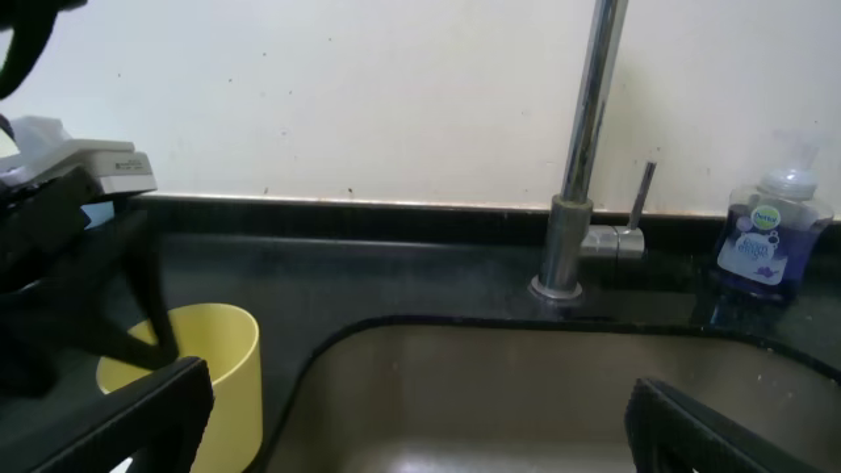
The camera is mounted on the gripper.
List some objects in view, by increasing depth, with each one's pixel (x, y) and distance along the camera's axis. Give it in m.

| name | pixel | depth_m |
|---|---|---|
| yellow cup | [226, 337] | 0.268 |
| chrome faucet | [569, 233] | 0.393 |
| metal sink | [388, 398] | 0.410 |

